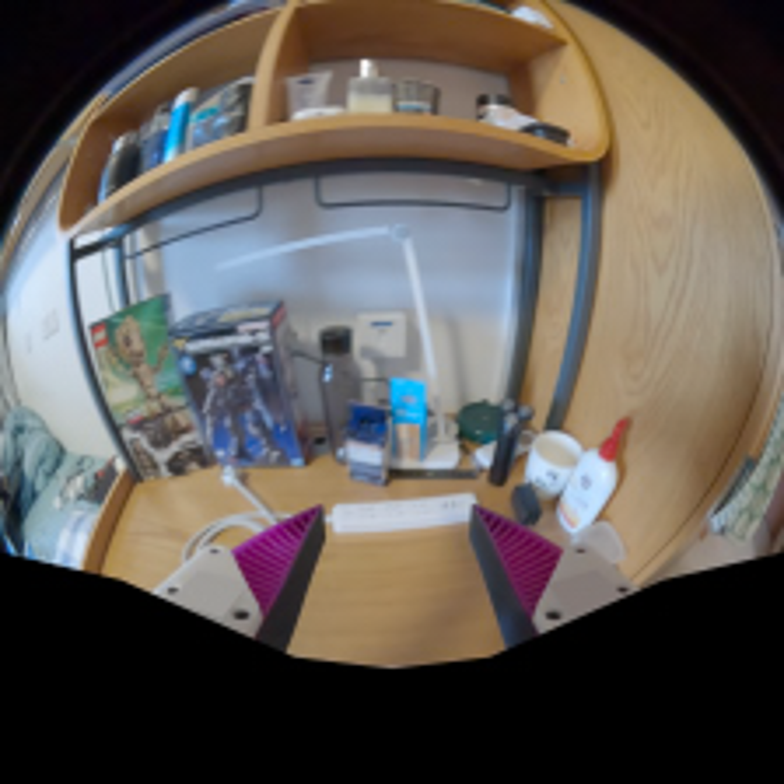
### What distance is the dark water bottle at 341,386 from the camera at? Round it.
~19 inches.

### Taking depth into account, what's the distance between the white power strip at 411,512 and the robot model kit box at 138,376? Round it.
~21 inches.

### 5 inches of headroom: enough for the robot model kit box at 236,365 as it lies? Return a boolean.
False

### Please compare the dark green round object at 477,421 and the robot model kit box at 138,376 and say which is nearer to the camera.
The robot model kit box.

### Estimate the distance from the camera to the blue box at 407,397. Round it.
~19 inches.

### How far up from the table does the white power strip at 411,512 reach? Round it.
~1 inch.

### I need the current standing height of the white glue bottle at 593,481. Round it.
~6 inches.

